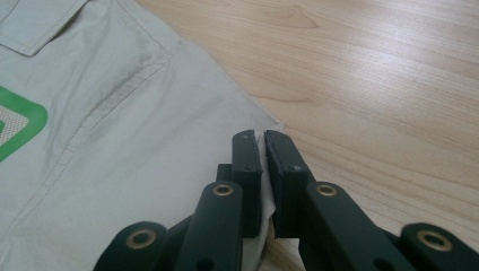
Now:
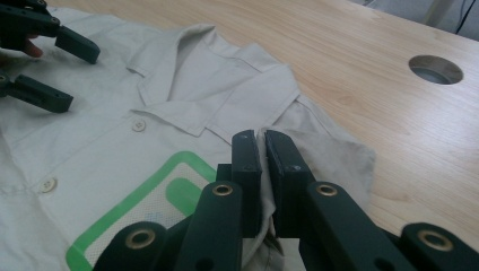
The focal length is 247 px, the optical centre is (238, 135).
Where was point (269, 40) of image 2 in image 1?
out of view
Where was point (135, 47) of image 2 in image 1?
out of view
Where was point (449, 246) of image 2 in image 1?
on the gripper
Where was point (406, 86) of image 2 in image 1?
out of view
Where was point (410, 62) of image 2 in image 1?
out of view
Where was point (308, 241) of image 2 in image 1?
on the gripper
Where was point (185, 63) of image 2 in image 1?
out of view
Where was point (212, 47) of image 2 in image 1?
out of view
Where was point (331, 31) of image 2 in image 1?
out of view
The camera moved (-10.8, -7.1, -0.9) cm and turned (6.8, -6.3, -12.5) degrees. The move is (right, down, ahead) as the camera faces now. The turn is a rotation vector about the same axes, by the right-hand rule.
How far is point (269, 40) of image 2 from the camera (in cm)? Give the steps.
In image 1: out of view, so can't triangulate
Depth by eye ≈ 29.3 cm
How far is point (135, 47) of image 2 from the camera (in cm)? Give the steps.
In image 1: out of view, so can't triangulate
Depth by eye ≈ 28.0 cm
